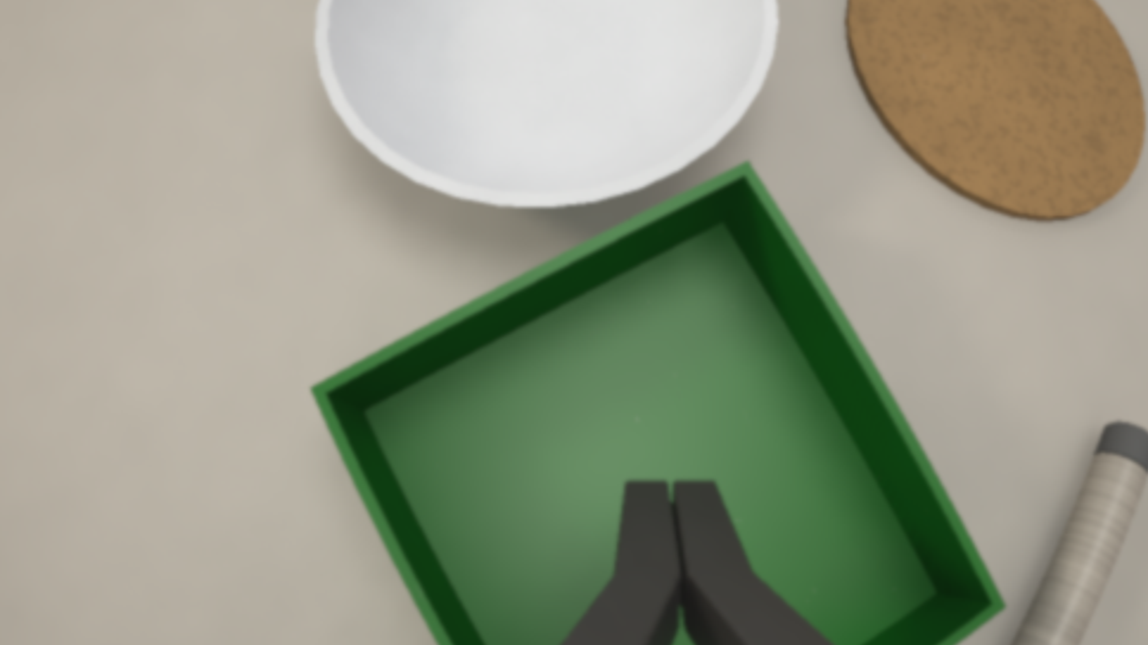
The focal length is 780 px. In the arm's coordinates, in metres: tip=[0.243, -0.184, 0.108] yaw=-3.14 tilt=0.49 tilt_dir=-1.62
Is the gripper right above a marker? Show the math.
Marker: at (1068, 589)
Where the gripper would land: (654, 508)
Gap right in the image ≈ 0.095 m
Gap up in the image ≈ -0.023 m
Image right, in the arm's axes = (cos(yaw), sin(yaw)) = (cos(-3.14), sin(-3.14)) = (-1.000, -0.002)
Image up, in the arm's axes = (-sin(yaw), cos(yaw)) = (0.002, -1.000)
Move = gap right * image right + gap up * image up = 0.095 * (-1.000, -0.002) + (-0.023) * (0.002, -1.000) = (-0.095, 0.023) m
Goal = tip + move = (0.243, -0.184) + (-0.095, 0.023) = (0.148, -0.161) m
Length of the move = sqrt((-0.095)^2 + 0.023^2) = 0.098 m
Lined up (within 0.02 m)? 0.098 >= 0.02, so no
